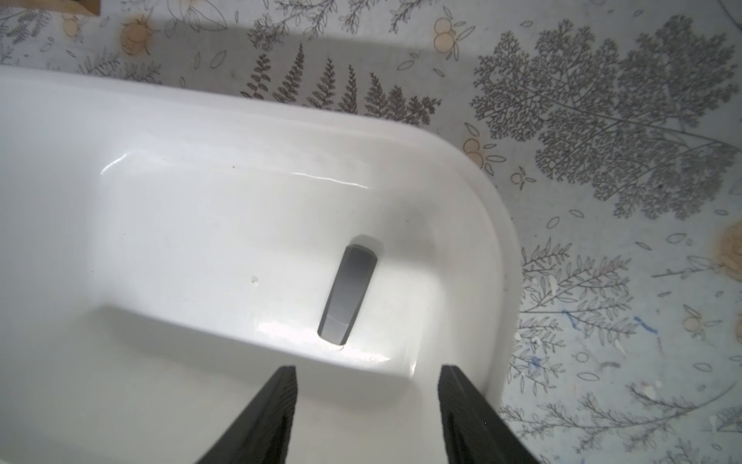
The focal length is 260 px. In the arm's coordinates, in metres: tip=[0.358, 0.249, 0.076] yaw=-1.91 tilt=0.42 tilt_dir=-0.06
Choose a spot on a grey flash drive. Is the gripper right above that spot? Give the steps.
Grey flash drive: at (347, 295)
Going straight down, the gripper lands at: (381, 318)
Offset right in the picture ≈ -0.019 m
Offset up in the picture ≈ 0.012 m
Picture right, in the arm's axes = (cos(yaw), sin(yaw)) = (cos(-1.91), sin(-1.91)) = (-0.333, -0.943)
Picture up, in the arm's axes = (-sin(yaw), cos(yaw)) = (0.943, -0.333)
Move = offset right × picture right + offset up × picture up = -0.019 × (-0.333, -0.943) + 0.012 × (0.943, -0.333) = (0.018, 0.014) m
New position = tip + move = (0.358, 0.249) + (0.018, 0.014) = (0.376, 0.263) m
Distance to move = √(0.018² + 0.014²) = 0.023 m
Lined up (within 0.02 m)? 0.023 ≥ 0.02, so no
